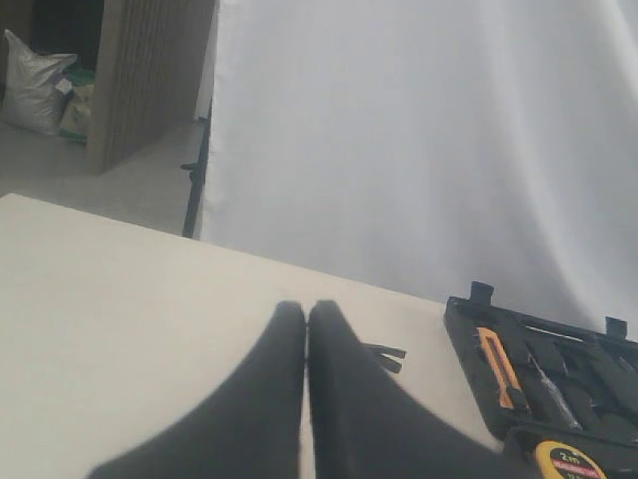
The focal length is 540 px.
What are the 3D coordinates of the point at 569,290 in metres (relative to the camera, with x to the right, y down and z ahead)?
(0.321, 0.065, 0.710)

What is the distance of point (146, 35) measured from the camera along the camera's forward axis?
2002 mm

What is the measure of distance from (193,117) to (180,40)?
0.566 m

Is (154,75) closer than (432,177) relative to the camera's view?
No

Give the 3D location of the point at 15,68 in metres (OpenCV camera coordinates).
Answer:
(-1.210, -0.682, 2.125)

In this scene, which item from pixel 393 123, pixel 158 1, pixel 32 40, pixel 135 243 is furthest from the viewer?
pixel 32 40

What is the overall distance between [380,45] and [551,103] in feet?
0.705

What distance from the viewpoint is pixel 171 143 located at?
100.19 inches

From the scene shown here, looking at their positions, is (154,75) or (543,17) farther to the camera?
(154,75)

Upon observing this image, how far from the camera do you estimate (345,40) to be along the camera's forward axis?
2.095ft

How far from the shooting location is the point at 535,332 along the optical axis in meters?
0.565

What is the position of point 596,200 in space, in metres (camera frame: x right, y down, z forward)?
(0.343, -0.049, 0.677)

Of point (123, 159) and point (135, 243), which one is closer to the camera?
point (135, 243)

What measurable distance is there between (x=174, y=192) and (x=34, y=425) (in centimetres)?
170.8

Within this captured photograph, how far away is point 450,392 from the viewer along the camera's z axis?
0.493 meters

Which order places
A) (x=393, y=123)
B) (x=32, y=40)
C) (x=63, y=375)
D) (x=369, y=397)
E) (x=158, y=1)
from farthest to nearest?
(x=32, y=40) → (x=158, y=1) → (x=393, y=123) → (x=63, y=375) → (x=369, y=397)

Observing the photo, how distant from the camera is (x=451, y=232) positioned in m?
0.728

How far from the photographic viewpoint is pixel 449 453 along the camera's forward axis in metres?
0.064

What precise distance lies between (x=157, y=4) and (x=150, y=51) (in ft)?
0.611

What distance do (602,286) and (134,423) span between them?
0.595 metres

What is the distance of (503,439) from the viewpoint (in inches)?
16.37

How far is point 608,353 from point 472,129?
290 millimetres

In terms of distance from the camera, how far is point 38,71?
6.954ft
